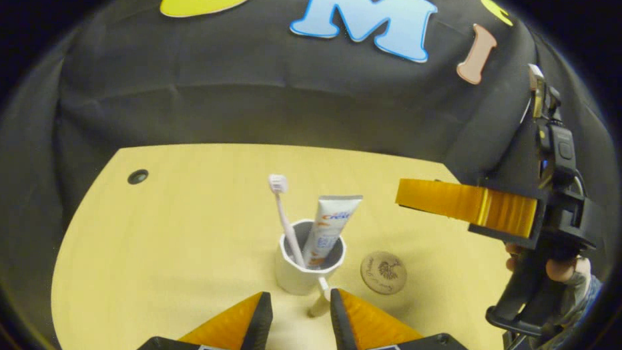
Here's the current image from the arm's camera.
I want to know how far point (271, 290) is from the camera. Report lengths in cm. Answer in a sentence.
Point (271, 290) lies at roughly 27.3 centimeters from the camera.

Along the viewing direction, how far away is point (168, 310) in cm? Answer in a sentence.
The camera is separated from point (168, 310) by 19.6 centimeters.

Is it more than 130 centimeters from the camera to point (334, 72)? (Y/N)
N.

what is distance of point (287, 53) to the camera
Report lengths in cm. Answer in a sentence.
The distance from the camera to point (287, 53) comes out to 49.1 centimeters.

